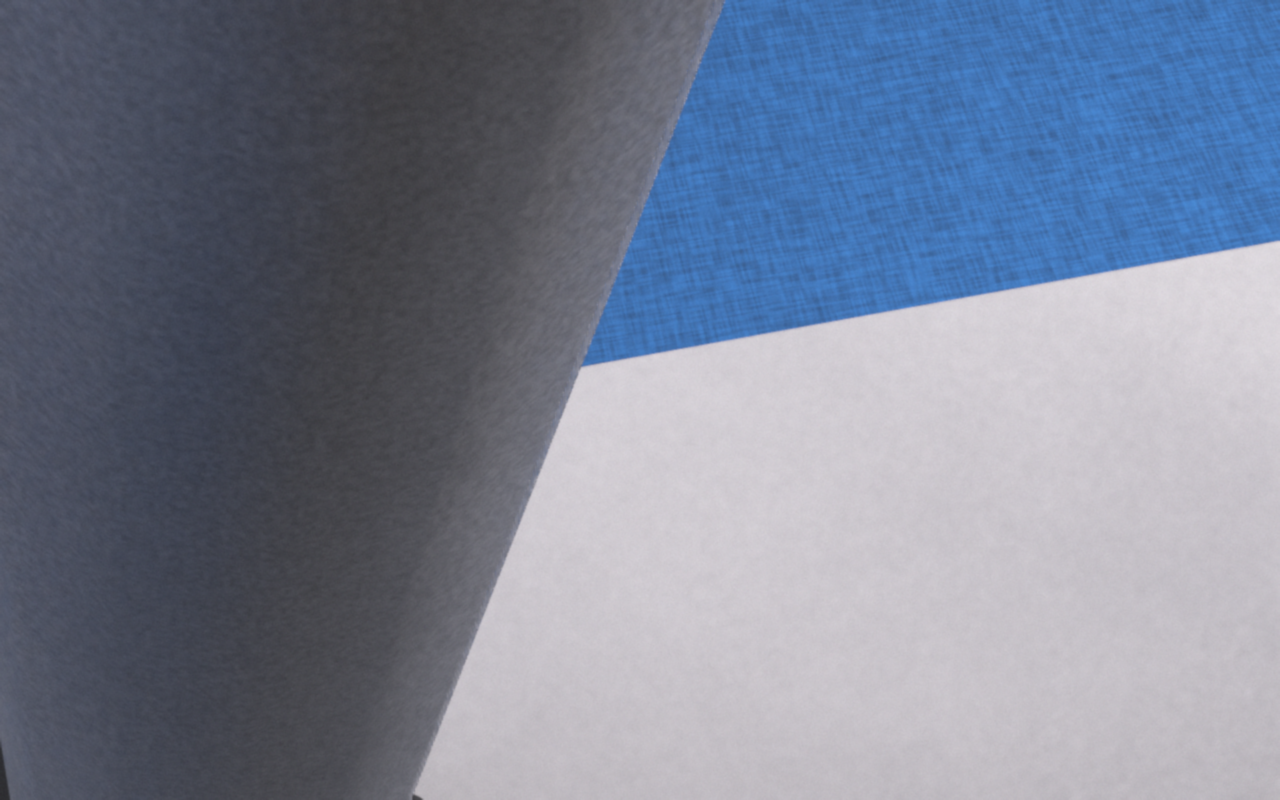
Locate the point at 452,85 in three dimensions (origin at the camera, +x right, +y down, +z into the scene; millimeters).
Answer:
(-13, -21, 116)

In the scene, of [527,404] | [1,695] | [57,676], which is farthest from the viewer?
[1,695]

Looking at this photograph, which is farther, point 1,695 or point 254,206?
point 1,695

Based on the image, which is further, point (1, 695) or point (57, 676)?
point (1, 695)

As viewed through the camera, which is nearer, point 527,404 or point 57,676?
point 527,404

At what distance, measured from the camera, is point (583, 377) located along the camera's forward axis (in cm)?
58.9

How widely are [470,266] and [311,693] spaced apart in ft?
0.273

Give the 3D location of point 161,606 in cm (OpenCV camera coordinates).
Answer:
(-5.0, 2.2, 17.9)

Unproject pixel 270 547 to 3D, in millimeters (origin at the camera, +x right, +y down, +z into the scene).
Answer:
(-36, 14, 166)

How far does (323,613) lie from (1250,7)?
1.930m

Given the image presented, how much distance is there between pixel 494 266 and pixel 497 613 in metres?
0.418

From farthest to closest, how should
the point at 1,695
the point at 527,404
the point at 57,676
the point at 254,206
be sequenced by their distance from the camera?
the point at 1,695
the point at 57,676
the point at 527,404
the point at 254,206

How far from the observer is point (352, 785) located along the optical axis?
23.4 cm

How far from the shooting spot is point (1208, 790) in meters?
0.515

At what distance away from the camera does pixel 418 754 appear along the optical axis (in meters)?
0.251

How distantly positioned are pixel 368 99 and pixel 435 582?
0.085 m

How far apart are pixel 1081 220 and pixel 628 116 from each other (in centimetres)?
170.5

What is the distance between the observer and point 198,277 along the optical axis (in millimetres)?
131

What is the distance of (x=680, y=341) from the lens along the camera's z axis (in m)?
1.694

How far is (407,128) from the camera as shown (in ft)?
0.387

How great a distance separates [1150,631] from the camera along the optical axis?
1.775 feet

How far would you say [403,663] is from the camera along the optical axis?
206mm

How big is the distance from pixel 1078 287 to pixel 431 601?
45.4 centimetres
